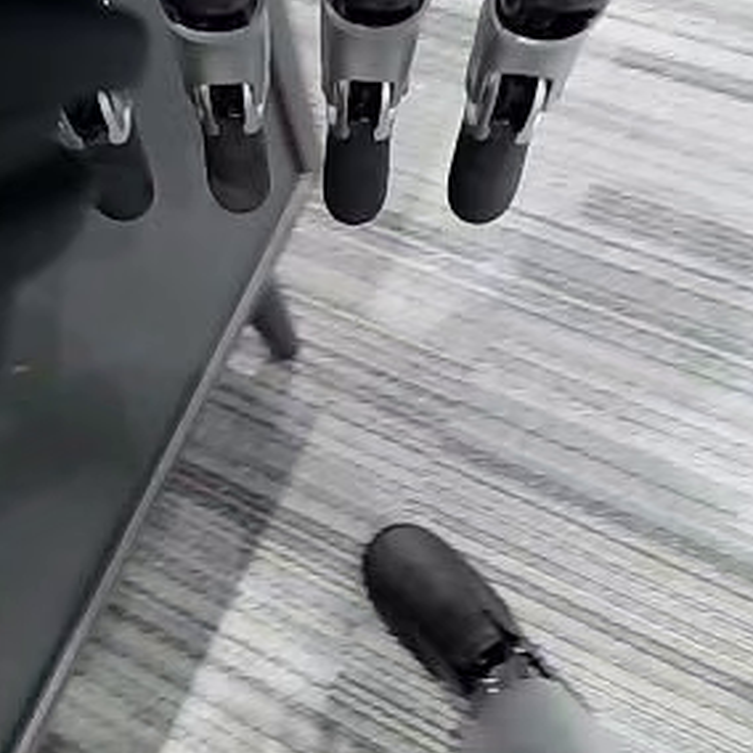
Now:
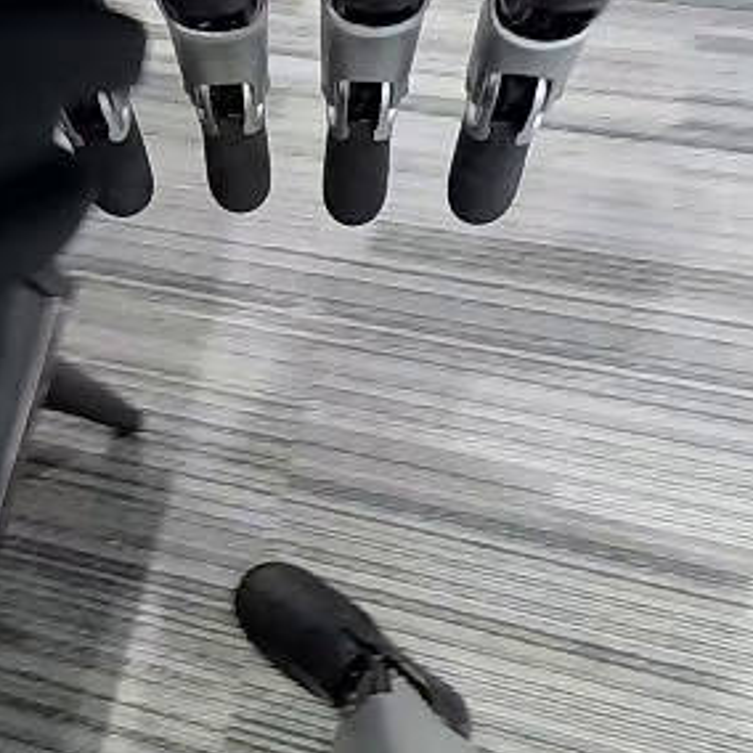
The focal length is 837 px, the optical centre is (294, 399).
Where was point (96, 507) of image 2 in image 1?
[233, 429]
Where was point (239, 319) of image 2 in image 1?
[422, 264]
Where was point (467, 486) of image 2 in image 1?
[642, 488]
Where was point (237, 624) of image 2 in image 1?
[360, 580]
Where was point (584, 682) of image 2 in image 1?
[735, 724]
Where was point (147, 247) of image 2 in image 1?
hidden
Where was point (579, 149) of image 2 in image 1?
out of view
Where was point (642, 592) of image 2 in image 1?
out of view
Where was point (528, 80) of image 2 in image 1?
on the gripper
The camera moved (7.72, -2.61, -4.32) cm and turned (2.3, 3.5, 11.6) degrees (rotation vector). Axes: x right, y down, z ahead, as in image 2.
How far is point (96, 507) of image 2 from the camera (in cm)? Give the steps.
Match in image 1: (233, 429)
Lens distortion: small
Without the rotation = (233, 429) rotated by (-2.3, -3.5, -11.6) degrees = (192, 480)
Disparity in x = 192 − 96 = 96 px
Pixels from centre = 192 − 294 = -102 px
Depth = (focal length × move right − pixels from centre × move ahead) / disparity = (837 × 7.72 − (-102) × (-4.32)) / 96 = (6461.64 − 440.64) / 96 = 6021 / 96 = 62.7 cm
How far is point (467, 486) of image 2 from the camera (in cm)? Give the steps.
Match in image 1: (642, 488)
Lens distortion: small
Without the rotation = (642, 488) rotated by (-2.3, -3.5, -11.6) degrees = (599, 454)
Disparity in x = 599 − 467 = 132 px
Pixels from centre = 599 − 294 = 305 px
Depth = (focal length × move right − pixels from centre × move ahead) / disparity = (837 × 7.72 − 305 × (-4.32)) / 132 = (6461.64 − (-1317.6)) / 132 = 7779.24 / 132 = 58.9 cm
